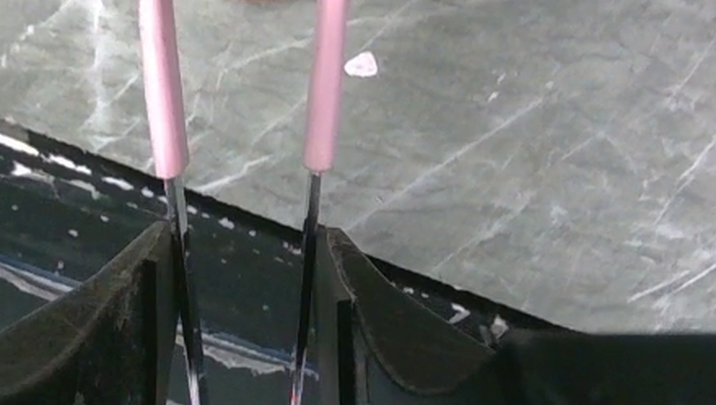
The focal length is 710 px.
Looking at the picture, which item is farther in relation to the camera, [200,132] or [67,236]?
[67,236]

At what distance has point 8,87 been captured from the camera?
0.746ft

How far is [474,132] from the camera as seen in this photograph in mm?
241

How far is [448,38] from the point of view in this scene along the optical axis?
0.22 metres

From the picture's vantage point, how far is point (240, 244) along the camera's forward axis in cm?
27.3

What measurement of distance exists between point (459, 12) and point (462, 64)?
1.8cm

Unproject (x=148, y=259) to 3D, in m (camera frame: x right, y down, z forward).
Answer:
(-0.036, 0.010, 0.119)

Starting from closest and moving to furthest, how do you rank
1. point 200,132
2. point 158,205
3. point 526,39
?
point 526,39
point 200,132
point 158,205

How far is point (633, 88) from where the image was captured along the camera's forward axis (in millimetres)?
231

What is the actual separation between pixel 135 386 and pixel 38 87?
0.16 metres

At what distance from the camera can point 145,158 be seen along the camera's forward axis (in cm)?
24.7

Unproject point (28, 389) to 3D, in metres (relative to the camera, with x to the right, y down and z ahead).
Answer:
(-0.030, 0.017, 0.062)

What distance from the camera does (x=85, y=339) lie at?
0.275ft

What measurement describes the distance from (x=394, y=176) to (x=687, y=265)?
0.12 m

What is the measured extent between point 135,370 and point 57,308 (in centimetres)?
1.5

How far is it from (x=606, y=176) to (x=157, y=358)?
182 millimetres

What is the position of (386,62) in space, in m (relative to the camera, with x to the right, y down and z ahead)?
(0.008, -0.045, 0.224)

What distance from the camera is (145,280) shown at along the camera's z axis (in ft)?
0.37

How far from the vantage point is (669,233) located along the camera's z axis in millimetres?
269

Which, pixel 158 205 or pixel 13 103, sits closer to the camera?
pixel 13 103

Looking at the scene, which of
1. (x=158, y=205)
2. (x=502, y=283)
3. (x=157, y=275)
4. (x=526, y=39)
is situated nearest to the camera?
(x=157, y=275)

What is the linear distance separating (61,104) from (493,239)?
164 millimetres

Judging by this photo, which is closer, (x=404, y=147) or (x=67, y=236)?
(x=404, y=147)
